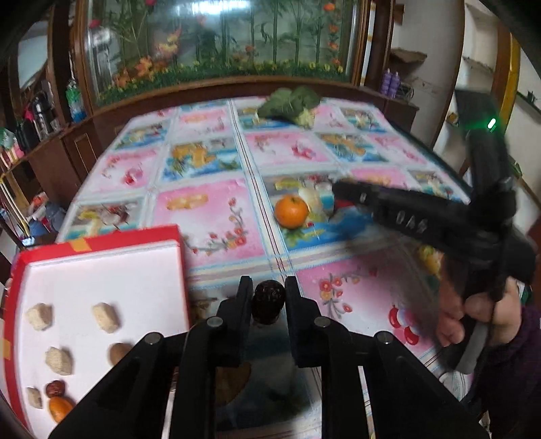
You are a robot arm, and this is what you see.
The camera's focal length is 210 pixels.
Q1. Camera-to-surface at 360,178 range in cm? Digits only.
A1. 29.5

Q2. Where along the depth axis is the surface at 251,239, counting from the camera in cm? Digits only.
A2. 21.1

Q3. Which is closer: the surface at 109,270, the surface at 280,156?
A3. surface at 109,270

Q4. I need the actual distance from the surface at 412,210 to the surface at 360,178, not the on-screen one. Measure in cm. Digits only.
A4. 22.8

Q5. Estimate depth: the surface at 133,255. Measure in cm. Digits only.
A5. 17.9

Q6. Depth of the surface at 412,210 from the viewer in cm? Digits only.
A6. 8.9

